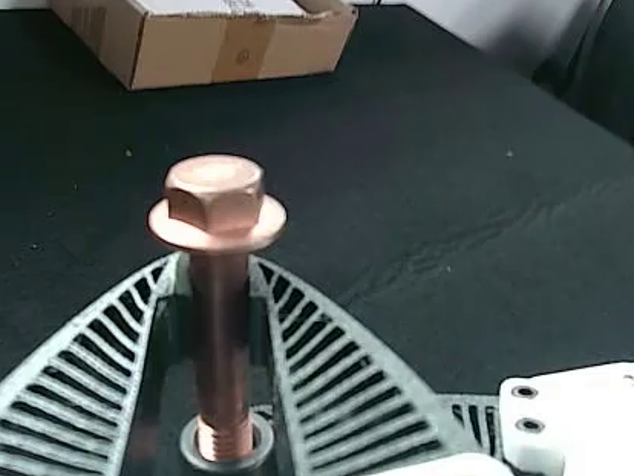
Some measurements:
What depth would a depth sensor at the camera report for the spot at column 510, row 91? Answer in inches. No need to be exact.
30 in

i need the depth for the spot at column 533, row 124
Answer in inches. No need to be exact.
28 in

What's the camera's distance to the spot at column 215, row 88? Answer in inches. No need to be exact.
22 in

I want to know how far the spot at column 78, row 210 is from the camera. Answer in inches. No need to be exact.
16 in

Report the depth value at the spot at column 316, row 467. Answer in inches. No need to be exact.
3 in

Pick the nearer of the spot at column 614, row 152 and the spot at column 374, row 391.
The spot at column 374, row 391

